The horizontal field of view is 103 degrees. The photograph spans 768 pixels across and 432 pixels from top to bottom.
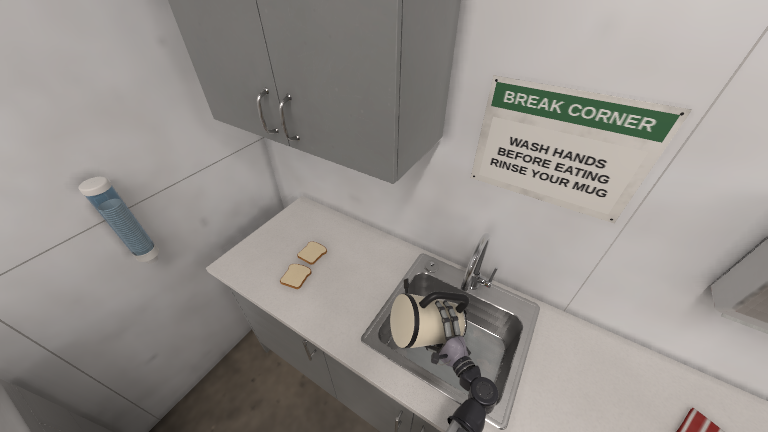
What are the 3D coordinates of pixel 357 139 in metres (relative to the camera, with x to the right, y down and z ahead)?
(-0.072, -0.207, 0.835)

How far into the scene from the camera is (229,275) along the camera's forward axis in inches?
53.43

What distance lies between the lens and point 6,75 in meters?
0.845

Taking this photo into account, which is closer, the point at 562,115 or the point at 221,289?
the point at 562,115

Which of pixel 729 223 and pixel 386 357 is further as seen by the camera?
pixel 386 357

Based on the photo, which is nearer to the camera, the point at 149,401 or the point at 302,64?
the point at 302,64

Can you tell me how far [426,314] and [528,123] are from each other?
2.053ft

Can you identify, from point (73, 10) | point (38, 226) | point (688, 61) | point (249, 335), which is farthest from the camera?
point (249, 335)

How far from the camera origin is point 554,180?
944 millimetres

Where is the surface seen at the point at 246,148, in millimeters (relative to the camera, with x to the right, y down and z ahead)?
(-706, -347, 1583)

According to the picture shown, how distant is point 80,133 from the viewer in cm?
101.7

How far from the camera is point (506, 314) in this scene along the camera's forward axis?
48.55 inches

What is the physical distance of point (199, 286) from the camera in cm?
163.8

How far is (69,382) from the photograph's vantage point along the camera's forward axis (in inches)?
49.58

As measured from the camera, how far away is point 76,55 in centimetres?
94.6

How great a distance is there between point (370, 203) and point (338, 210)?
0.843 ft

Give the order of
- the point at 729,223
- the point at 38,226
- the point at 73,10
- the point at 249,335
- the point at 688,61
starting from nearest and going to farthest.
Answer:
1. the point at 688,61
2. the point at 729,223
3. the point at 73,10
4. the point at 38,226
5. the point at 249,335

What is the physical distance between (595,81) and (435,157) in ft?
1.688

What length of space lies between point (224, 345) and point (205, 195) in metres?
1.054

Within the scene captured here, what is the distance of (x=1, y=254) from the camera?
3.150ft

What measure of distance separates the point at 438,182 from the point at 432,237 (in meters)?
0.300

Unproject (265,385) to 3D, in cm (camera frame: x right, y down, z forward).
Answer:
(-71.8, 102.7, 186.7)

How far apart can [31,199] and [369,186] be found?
1.141m
